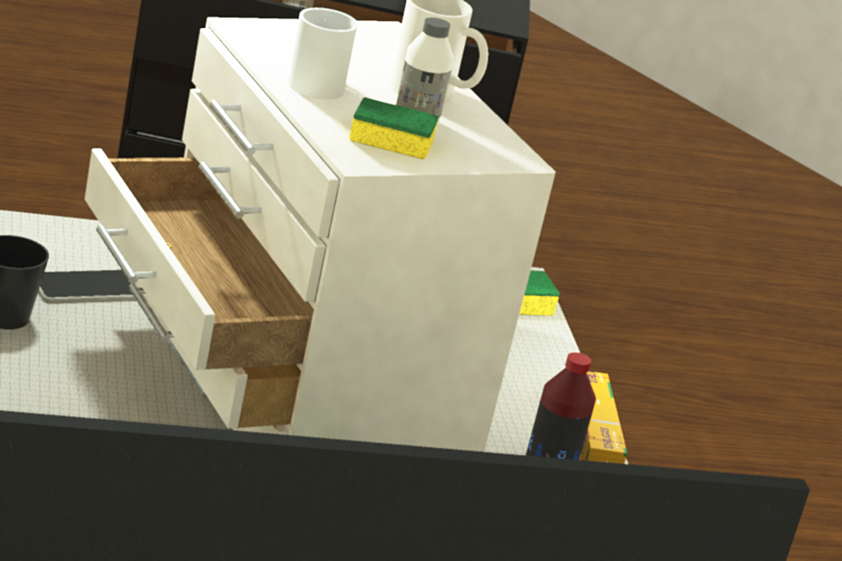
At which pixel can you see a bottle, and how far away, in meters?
[427,69], 2.459 meters

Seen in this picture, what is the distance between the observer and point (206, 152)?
2.663 metres

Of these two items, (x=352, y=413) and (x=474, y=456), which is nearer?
(x=474, y=456)

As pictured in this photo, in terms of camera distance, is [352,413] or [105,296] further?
[105,296]

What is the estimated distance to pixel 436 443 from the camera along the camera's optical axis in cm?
259.8

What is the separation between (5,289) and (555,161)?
110.63 inches

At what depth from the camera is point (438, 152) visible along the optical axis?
2454 mm

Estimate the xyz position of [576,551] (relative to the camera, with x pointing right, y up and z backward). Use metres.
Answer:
(0.161, -0.280, -2.228)

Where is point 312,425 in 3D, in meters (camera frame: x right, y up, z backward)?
(-0.126, -0.168, -2.501)

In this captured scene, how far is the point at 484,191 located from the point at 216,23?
1.489 feet

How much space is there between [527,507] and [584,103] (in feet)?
11.938

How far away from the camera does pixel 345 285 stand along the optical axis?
2418mm

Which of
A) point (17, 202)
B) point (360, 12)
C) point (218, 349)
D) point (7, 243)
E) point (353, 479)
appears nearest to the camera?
point (353, 479)

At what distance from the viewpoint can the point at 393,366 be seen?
250.8 centimetres

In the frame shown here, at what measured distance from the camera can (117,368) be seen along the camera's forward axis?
2.709 metres

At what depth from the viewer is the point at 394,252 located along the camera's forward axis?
2425mm

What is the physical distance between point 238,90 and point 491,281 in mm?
381

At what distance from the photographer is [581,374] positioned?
262.7 cm
